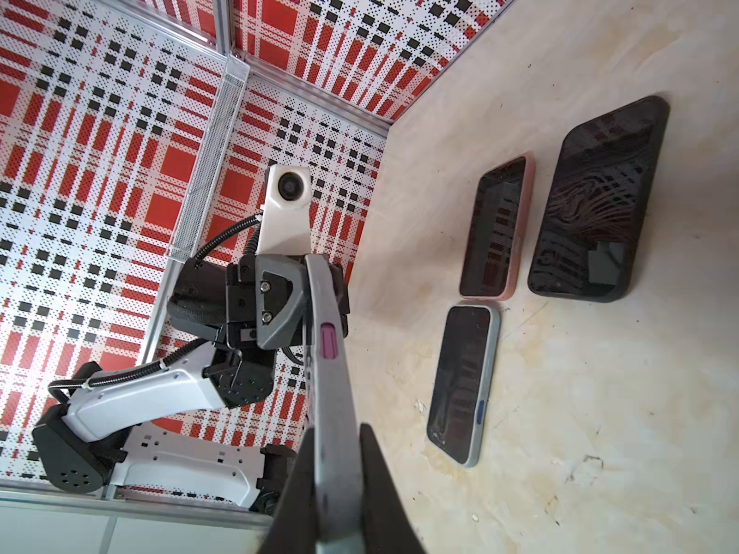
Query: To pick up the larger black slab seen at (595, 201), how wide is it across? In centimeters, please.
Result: ~7.6cm.
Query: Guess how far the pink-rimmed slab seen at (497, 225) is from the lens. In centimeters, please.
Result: ~34.1cm.
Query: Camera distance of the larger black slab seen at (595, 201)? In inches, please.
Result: ~9.7in.
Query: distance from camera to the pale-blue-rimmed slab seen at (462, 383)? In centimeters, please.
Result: ~32.6cm.
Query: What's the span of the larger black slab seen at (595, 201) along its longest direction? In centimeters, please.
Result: ~15.0cm.
